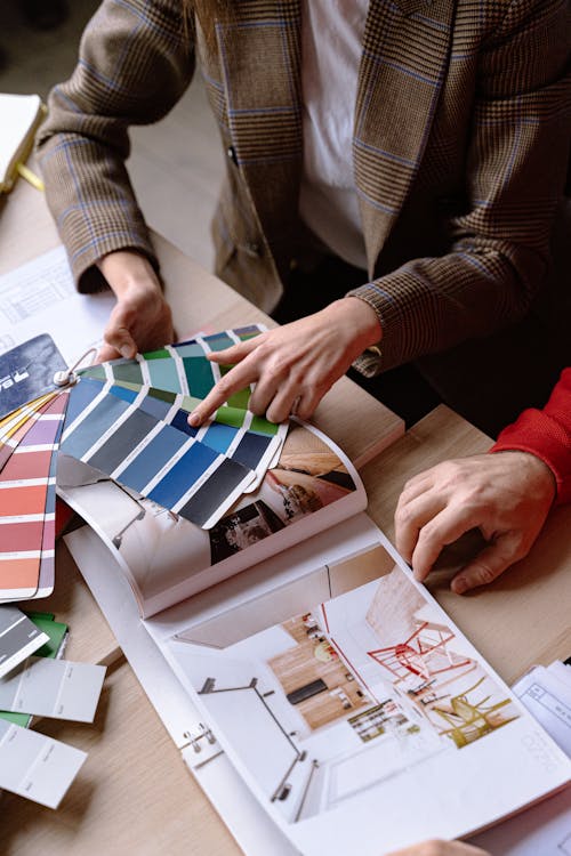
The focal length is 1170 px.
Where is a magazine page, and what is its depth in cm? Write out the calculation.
Pixel: (235, 536)
Edges: (105, 541), (363, 489)
Size in pixels = √((363 − 105)² + (541 − 489)²) = 263 px
Real size ≈ 20.0 cm
Depth = focal length × real size ÷ size in pixels = 1170 × 20.0 ÷ 263 = 89.0 cm
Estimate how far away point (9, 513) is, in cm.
89.9
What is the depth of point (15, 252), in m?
1.134
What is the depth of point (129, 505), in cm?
89.1
